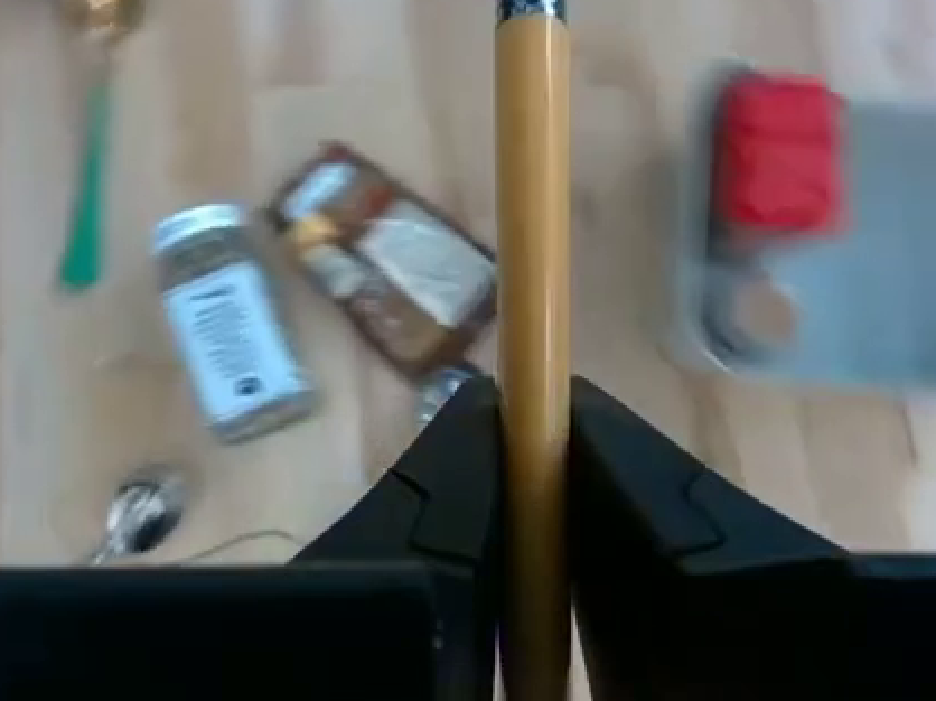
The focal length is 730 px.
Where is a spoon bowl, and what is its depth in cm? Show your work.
Pixel: (142, 511)
Edges: (111, 508), (171, 532)
Apparent size = sqrt((171 - 111)^2 + (532 - 508)^2) = 65 px
Real size: about 3.1 cm
Distance = focal length * real size / apparent size = 730 * 3.1 / 65 = 34.8 cm
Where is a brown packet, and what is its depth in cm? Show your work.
Pixel: (390, 260)
Edges: (311, 161), (470, 347)
Apparent size = sqrt((470 - 311)^2 + (347 - 161)^2) = 245 px
Real size: about 11.9 cm
Distance = focal length * real size / apparent size = 730 * 11.9 / 245 = 35.5 cm
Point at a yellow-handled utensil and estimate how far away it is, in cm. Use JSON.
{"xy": [531, 231], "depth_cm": 8.7}
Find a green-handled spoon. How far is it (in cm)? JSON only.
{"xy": [88, 162], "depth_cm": 38.1}
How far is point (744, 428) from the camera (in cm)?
36.5
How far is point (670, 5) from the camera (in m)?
0.405
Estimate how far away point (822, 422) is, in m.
0.367
